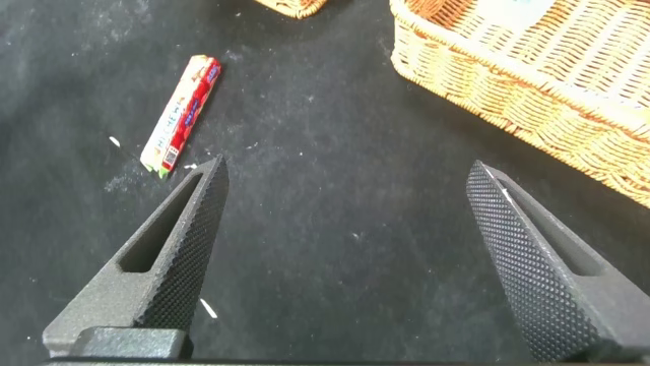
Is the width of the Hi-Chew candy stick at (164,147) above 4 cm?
No
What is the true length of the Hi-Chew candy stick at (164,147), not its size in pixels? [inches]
Maybe 5.1 in.
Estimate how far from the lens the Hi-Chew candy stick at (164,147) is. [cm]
About 31.7 cm.
